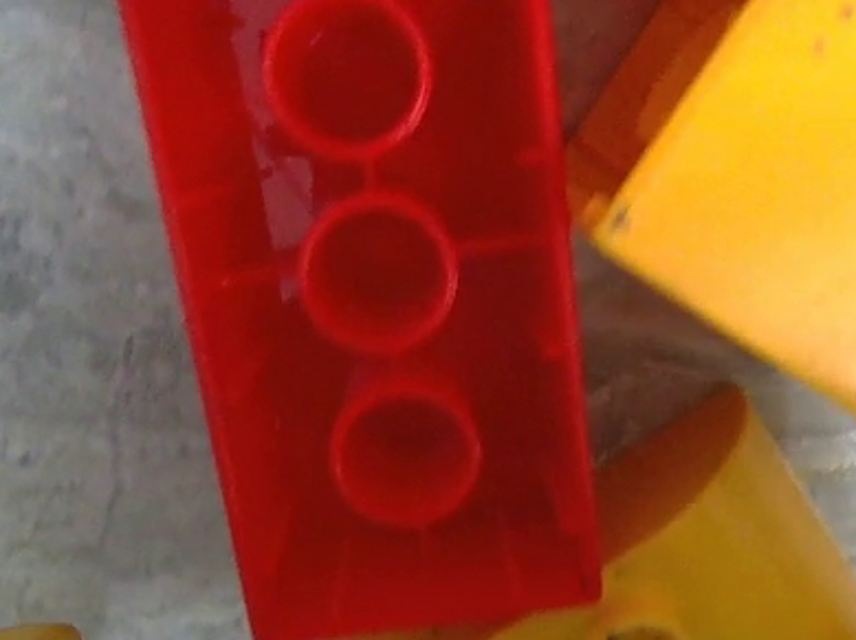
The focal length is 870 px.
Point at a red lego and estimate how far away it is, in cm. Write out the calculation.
Pixel: (333, 3)
Endpoints: (177, 258), (566, 213)
Size in the image = √((566 - 177)² + (258 - 213)²) = 392 px
Actual size ≈ 3.1 cm
Depth = focal length × actual size / size in the image = 870 × 3.1 / 392 = 6.9 cm
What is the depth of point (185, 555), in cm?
10.0
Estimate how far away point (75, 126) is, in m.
0.087
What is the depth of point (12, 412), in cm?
9.4
